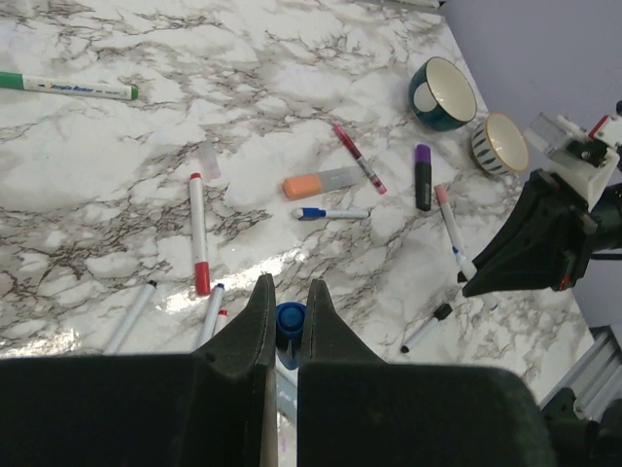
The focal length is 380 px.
In camera coordinates, pixel 104,204 has a depth of 13.3 inches.
When pixel 288,152 and pixel 135,323 are compared by distance to the camera, the closer is pixel 135,323.
Seen from the camera, pixel 130,154 lies at a depth of 14.3 inches.
The distance from the camera to pixel 451,76 is 23.5 inches.
The Euclidean distance from pixel 135,323 to pixel 288,152 measures 10.1 inches.
From where the picture was taken, pixel 467,112 is about 23.2 inches away.
